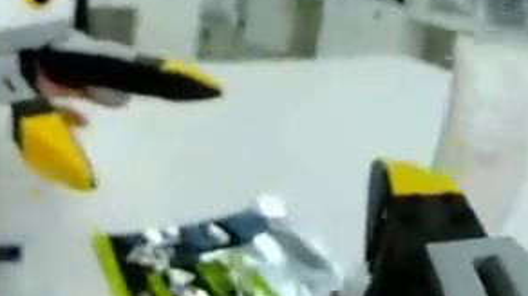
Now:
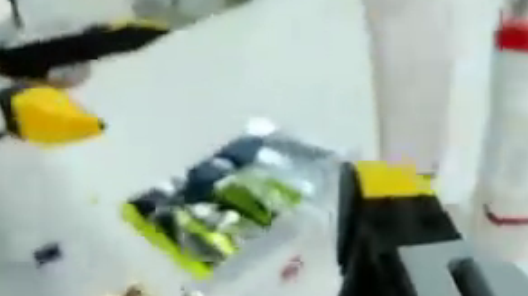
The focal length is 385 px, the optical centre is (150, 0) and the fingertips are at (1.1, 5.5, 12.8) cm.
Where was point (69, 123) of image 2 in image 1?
[66, 166]
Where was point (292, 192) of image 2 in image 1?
out of view
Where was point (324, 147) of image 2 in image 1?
[326, 256]
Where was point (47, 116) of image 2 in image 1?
[49, 149]
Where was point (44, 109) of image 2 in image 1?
[48, 141]
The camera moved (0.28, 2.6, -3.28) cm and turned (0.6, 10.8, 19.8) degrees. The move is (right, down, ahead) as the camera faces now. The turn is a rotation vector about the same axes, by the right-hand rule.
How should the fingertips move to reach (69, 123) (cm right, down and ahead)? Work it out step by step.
Match in image 1: (66, 166)
Lens distortion: too large to triangulate
Depth ≈ 17.8 cm
Right of the camera ≈ -3.9 cm
Down from the camera ≈ 6.0 cm
From the fingertips = (right, down, depth) - fingertips = (-3.9, 6.0, 17.8) - (1.1, 5.5, 12.8) = (-5.0, 0.5, 5.0) cm
Is that point where the fingertips would close? no
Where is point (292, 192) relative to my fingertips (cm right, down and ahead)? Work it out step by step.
Match in image 1: out of view, so can't triangulate
Depth ≈ 23.9 cm
Right of the camera ≈ 10.2 cm
Down from the camera ≈ 13.8 cm
From the fingertips = (right, down, depth) - fingertips = (10.2, 13.8, 23.9) - (1.1, 5.5, 12.8) = (9.1, 8.3, 11.1) cm
Is that point where the fingertips would close? no
